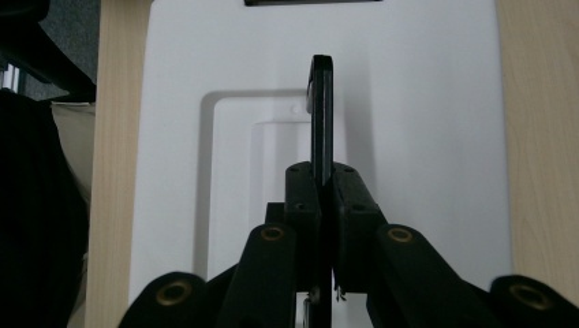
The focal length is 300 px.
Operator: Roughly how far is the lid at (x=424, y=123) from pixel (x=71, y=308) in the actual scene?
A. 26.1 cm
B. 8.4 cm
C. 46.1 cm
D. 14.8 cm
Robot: C
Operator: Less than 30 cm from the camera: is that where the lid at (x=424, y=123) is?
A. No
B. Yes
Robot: B
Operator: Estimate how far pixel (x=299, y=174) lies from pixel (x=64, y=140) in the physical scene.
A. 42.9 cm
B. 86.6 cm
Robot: A
